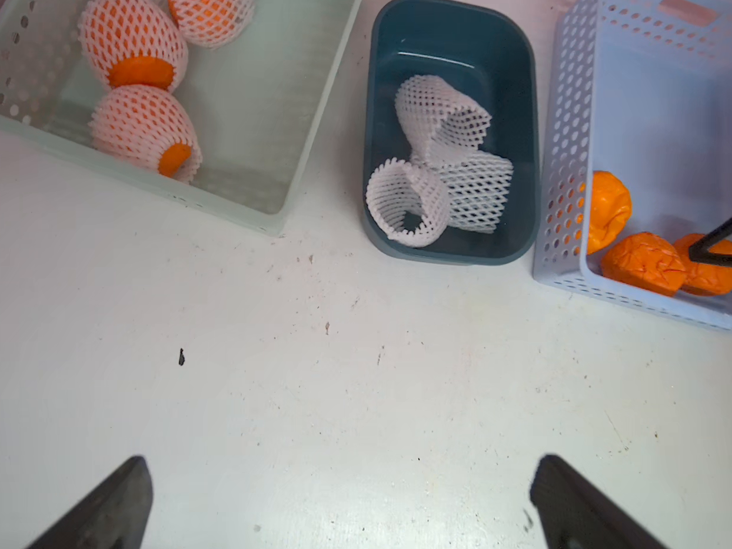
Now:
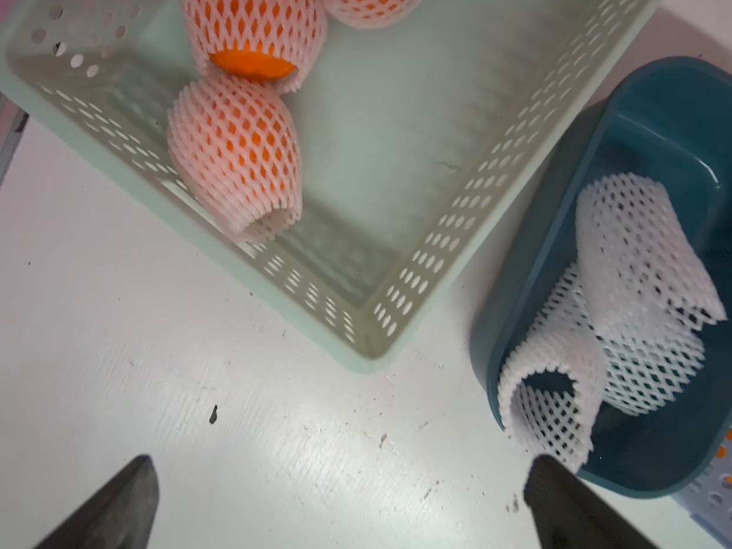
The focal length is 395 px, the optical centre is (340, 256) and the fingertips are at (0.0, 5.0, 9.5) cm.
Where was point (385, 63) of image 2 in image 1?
[236, 67]
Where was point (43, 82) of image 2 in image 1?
out of view
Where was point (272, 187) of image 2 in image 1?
[171, 129]
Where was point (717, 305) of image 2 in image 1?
[479, 110]
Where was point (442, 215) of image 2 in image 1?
[296, 124]
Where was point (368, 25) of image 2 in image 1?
[215, 41]
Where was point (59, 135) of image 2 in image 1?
[17, 133]
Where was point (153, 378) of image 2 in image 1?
[121, 344]
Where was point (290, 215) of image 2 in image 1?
[193, 156]
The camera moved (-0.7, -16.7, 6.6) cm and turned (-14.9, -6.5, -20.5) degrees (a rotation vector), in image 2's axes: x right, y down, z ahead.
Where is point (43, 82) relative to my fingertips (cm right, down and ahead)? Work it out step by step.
In image 1: out of view, so can't triangulate
Depth by eye ≈ 21.5 cm
Right of the camera ≈ -16.2 cm
Down from the camera ≈ -8.9 cm
Offset = (right, down, depth) − fingertips = (-16.2, -8.9, 21.5) − (0.0, 5.0, 9.5) = (-16.2, -13.9, 12.0) cm
Is that point where the fingertips would close? no
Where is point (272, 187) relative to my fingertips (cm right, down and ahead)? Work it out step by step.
In image 1: (171, 129)
Lens distortion: small
Corrected for the turn = (171, 129) rotated by (14.9, 6.5, 20.5) degrees = (280, -40)
Parallax in y = -40 − 187 = -227 px
Pixels from centre = -40 − 256 = -296 px
Depth = (focal length × move down − pixels from centre × move ahead) ÷ parallax = (395 × (-16.7) − (-296) × 6.6) ÷ (-227) = (-6596.5 − (-1953.6)) ÷ (-227) = -4642.9 ÷ (-227) = 20.5 cm
Right of the camera ≈ -3.5 cm
Down from the camera ≈ -3.4 cm
Offset = (right, down, depth) − fingertips = (-3.5, -3.4, 20.5) − (0.0, 5.0, 9.5) = (-3.5, -8.4, 11.0) cm
Is that point where the fingertips would close? no
